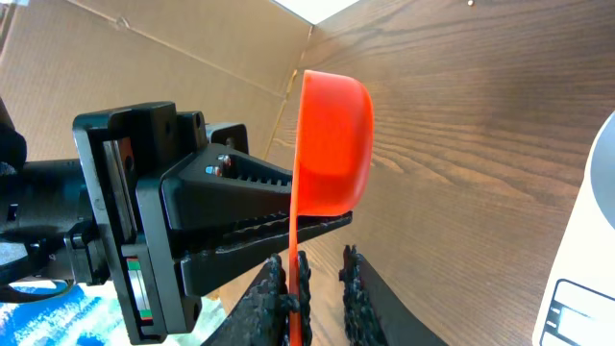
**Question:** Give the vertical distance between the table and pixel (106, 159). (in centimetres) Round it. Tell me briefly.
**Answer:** Pixel (106, 159) is 31cm above the table.

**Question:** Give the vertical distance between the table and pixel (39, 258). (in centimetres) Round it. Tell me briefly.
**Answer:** Relative to the table, the height of pixel (39, 258) is 32cm.

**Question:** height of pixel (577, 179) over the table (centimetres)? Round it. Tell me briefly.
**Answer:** Measured up from the table, pixel (577, 179) is at 0cm.

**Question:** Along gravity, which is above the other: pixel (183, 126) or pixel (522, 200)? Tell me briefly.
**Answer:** Of pixel (183, 126) and pixel (522, 200), pixel (183, 126) is higher.

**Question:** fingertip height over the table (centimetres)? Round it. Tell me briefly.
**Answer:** The fingertips are 25cm off the table.

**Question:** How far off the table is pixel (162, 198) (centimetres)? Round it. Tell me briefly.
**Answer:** Measured up from the table, pixel (162, 198) is at 29cm.

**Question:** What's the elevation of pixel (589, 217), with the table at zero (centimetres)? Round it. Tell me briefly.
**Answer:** Measured up from the table, pixel (589, 217) is at 2cm.

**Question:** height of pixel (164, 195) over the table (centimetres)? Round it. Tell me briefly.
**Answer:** Relative to the table, the height of pixel (164, 195) is 29cm.

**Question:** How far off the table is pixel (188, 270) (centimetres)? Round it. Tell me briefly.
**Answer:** Pixel (188, 270) is 27cm above the table.

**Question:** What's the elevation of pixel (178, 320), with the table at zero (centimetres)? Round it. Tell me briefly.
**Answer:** Relative to the table, the height of pixel (178, 320) is 27cm.

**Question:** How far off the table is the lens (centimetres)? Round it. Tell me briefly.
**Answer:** The lens's height over the table is 30cm.

